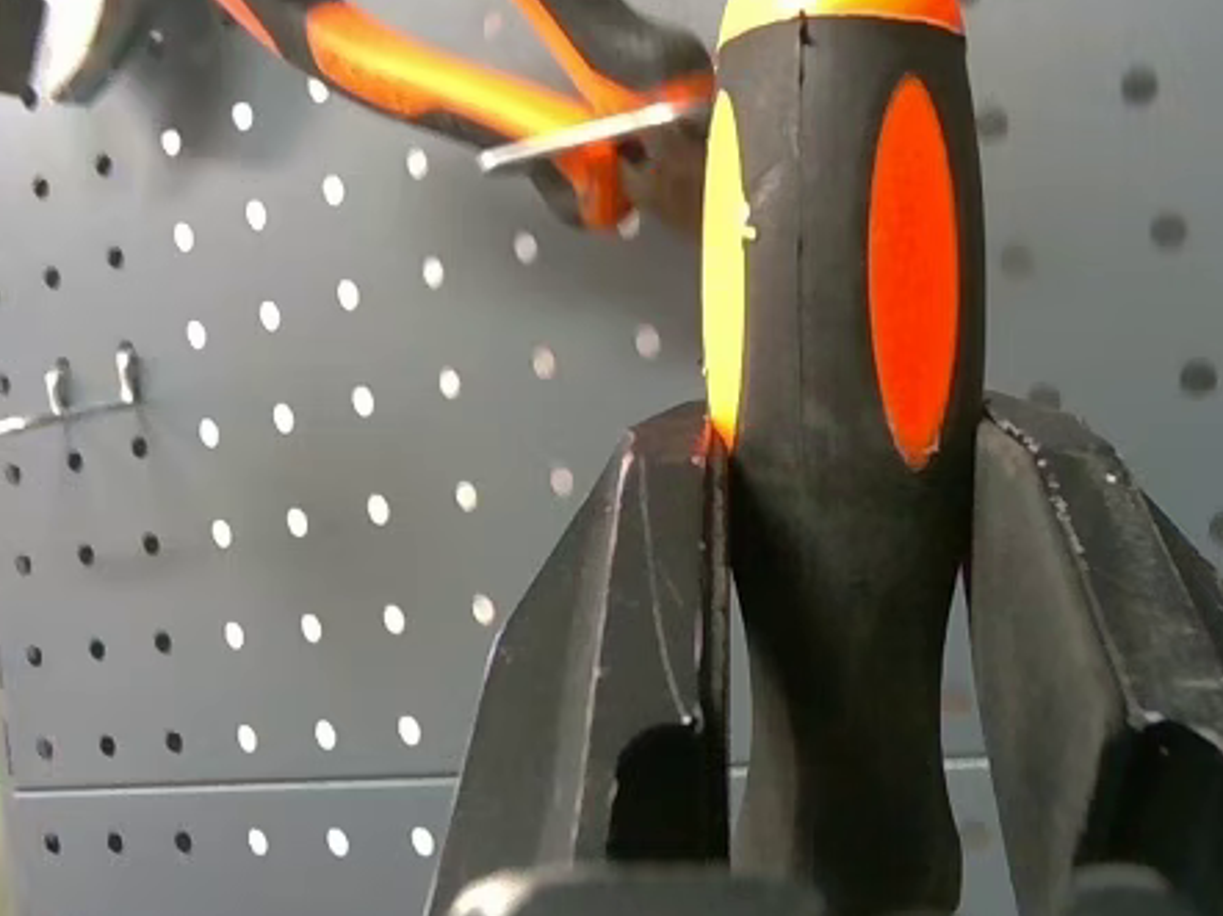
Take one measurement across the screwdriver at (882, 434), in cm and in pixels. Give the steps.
True size ≈ 2.1 cm
Edge pixels: (718, 434), (972, 434)
Size in pixels = 972 − 718 = 254 px
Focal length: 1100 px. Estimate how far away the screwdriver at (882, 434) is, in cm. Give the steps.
Depth = focal length × true size / size in pixels = 1100 × 2.1 / 254 = 9.1 cm
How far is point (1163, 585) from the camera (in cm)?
7.2
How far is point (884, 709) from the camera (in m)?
0.089
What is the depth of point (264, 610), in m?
0.268
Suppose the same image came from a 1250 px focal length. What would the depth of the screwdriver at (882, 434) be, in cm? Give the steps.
Depth = focal length × true size / size in pixels = 1250 × 2.1 / 254 = 10.3 cm
